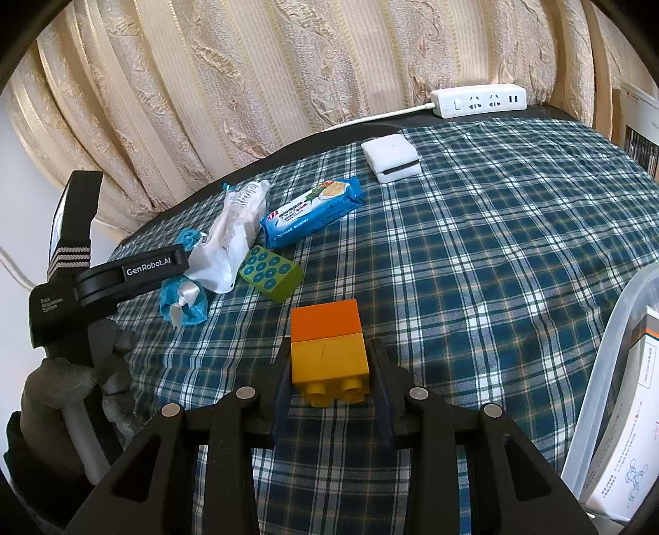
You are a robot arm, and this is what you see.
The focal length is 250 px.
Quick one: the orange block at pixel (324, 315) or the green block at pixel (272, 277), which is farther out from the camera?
green block

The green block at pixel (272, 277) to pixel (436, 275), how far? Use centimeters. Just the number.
11.1

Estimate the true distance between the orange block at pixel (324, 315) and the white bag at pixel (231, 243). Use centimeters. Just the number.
12.2

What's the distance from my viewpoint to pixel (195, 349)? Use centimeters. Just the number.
18.1

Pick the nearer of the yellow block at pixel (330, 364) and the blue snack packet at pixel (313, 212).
yellow block

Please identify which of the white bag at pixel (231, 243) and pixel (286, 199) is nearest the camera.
white bag at pixel (231, 243)

